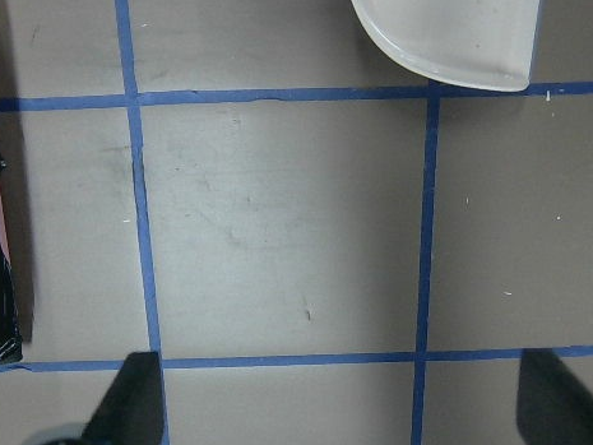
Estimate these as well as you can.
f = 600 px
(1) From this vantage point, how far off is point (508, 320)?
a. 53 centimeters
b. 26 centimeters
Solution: a
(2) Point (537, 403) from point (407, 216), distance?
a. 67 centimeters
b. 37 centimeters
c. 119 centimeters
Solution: b
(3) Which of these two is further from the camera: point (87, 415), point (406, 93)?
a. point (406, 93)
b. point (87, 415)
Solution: b
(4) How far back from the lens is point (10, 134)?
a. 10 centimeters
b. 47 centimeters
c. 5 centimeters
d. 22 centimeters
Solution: b
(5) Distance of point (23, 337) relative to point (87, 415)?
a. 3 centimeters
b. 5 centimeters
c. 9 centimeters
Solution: c
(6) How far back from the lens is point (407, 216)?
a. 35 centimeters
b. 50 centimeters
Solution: b
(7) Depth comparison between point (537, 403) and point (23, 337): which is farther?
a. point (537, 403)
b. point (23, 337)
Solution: b
